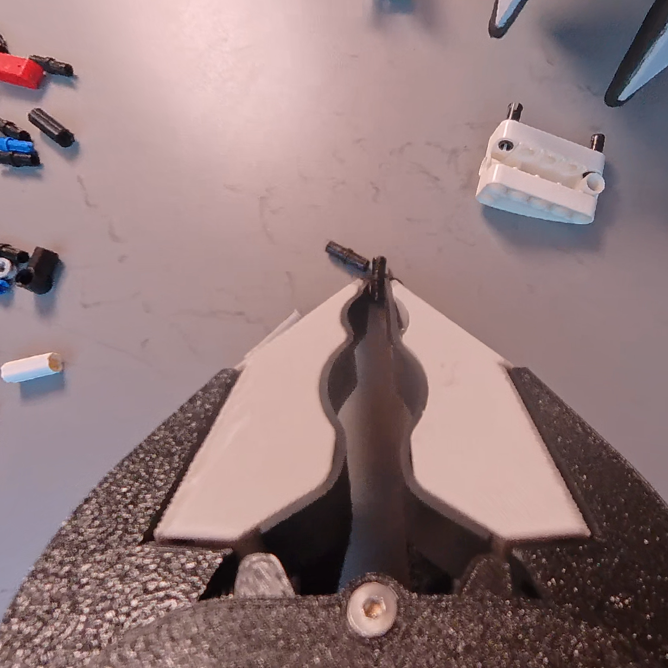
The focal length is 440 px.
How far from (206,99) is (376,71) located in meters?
0.068

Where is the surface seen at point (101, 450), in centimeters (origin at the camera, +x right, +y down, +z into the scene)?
(-7.6, 3.9, 15.9)

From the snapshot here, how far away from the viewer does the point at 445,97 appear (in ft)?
0.538

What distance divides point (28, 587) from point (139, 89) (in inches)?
7.17

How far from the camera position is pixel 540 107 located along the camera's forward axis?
0.514ft

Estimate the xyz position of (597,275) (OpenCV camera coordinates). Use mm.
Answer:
(93, -21, 142)

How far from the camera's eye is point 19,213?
0.182 metres

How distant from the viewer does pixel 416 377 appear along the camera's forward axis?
0.100 metres

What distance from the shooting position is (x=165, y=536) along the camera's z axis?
6.8 cm

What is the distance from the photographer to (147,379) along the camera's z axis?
0.161m

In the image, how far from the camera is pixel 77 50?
194 millimetres

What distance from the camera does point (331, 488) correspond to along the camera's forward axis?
0.071m

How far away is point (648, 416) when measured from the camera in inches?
5.14

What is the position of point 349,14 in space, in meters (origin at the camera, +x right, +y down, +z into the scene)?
(0.008, -0.130, 0.178)
